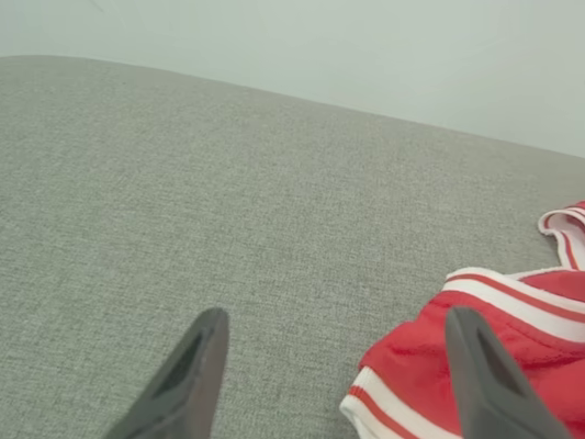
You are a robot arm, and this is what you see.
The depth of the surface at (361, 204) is 0.297 m.
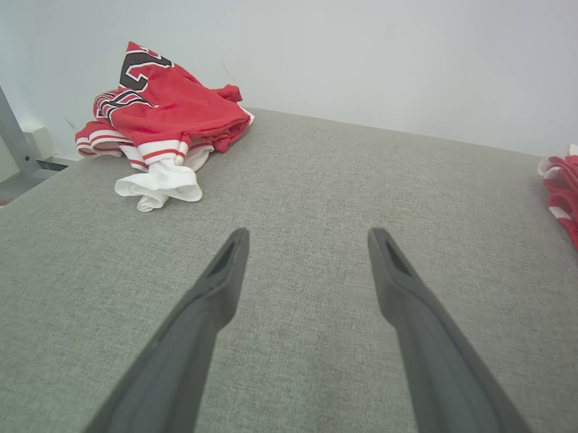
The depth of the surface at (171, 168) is 0.261 m.
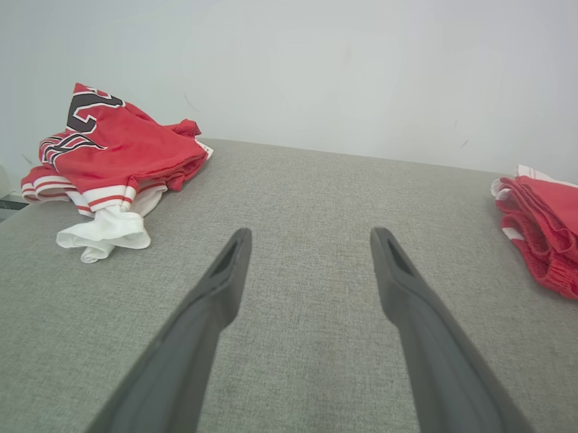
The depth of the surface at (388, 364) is 0.174 m.
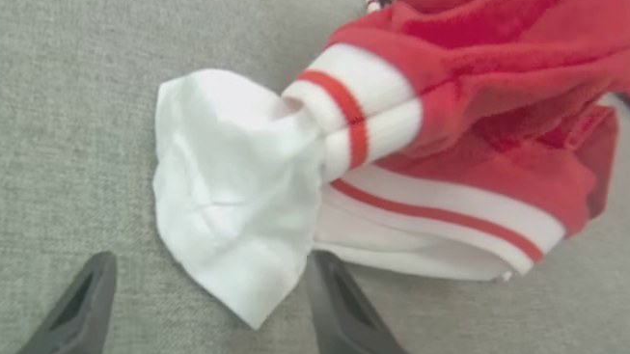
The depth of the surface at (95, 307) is 0.079 m.
